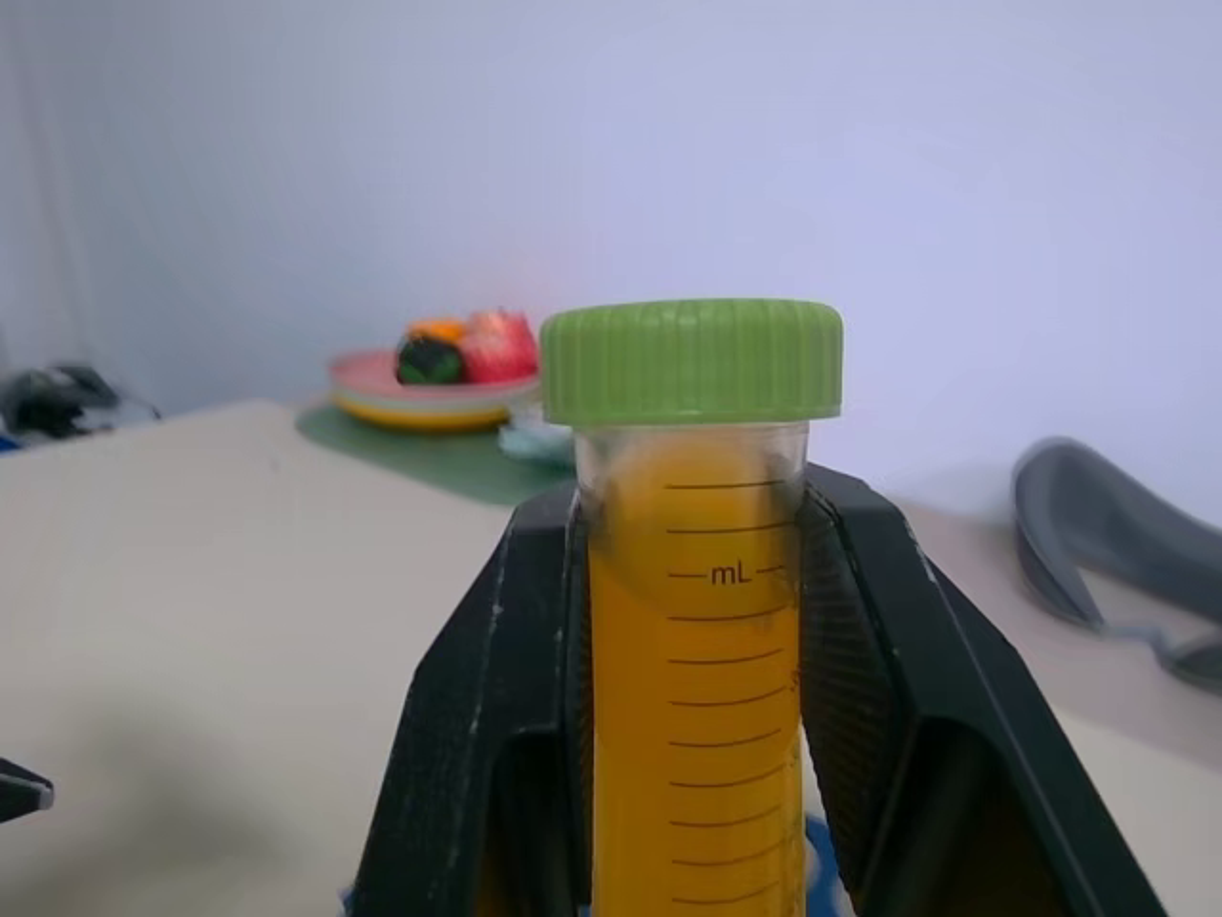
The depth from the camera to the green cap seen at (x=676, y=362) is 0.076 meters.
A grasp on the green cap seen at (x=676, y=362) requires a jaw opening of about 0.012 meters.
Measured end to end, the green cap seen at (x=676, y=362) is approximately 0.033 meters.
